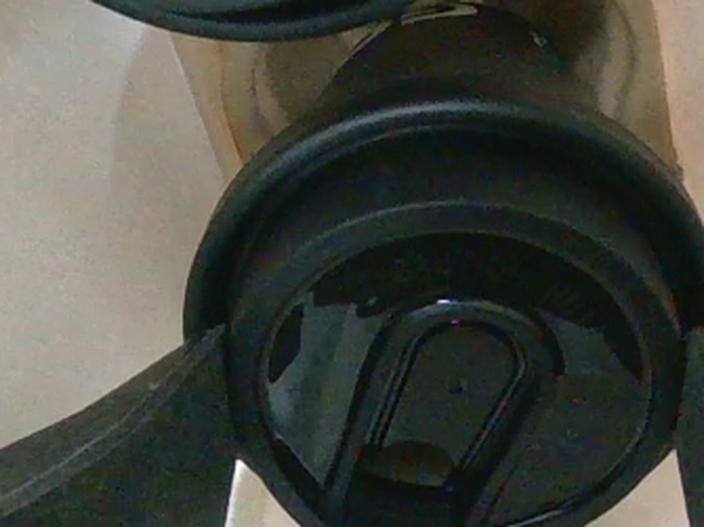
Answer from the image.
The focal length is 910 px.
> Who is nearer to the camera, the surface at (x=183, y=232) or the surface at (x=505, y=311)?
surface at (x=505, y=311)
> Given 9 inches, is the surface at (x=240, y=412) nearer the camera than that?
Yes.
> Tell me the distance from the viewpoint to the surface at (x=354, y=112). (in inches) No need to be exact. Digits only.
5
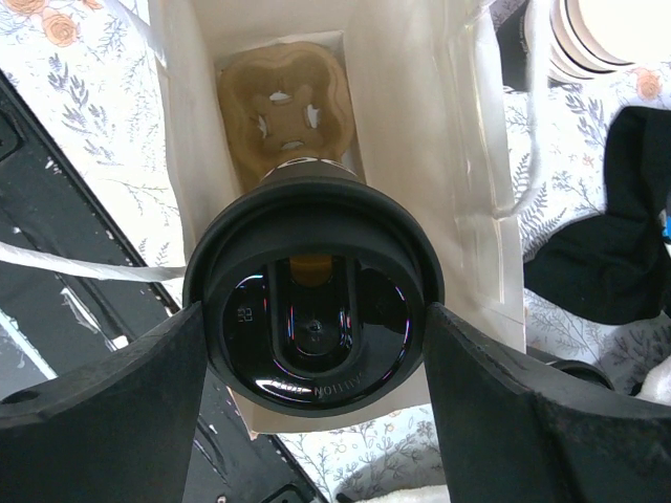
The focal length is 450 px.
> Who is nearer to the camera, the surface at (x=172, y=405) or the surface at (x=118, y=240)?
surface at (x=172, y=405)
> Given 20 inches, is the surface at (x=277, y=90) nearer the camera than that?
Yes.
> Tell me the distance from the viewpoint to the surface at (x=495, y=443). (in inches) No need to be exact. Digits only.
3
